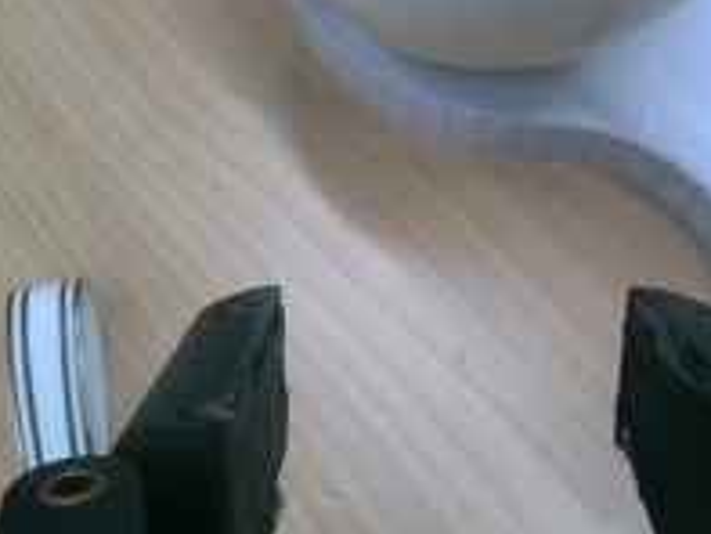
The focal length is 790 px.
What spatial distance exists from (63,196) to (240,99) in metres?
0.057

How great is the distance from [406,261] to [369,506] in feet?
0.213

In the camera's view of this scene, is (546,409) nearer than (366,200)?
Yes

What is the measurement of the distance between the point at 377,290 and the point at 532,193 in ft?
0.171

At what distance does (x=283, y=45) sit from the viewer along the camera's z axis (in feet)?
0.802

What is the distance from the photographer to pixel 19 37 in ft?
0.821

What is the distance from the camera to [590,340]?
0.197 m

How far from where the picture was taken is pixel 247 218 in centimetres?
21.7

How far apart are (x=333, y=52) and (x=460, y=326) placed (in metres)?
0.090

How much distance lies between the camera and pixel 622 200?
0.214 meters

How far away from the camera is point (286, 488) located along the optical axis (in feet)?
0.607

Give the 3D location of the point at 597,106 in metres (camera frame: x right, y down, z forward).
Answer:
(0.066, -0.044, 0.214)

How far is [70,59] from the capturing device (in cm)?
24.6

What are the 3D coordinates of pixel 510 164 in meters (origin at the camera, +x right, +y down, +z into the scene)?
(0.044, -0.029, 0.221)

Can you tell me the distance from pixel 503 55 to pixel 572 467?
9.9cm

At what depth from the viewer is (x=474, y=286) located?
205 mm

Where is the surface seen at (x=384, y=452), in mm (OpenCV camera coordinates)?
(7, 45, 188)

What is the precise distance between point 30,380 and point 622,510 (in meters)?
0.139

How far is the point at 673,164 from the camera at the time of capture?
206 mm

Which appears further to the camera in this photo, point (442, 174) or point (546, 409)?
point (442, 174)
